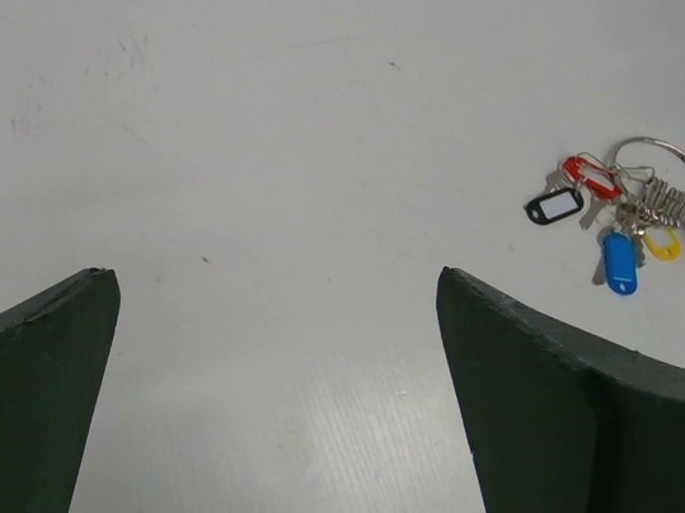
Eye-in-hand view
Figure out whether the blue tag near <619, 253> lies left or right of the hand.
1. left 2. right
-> 2.
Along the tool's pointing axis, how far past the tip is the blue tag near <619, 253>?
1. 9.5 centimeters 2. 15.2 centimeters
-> 2.
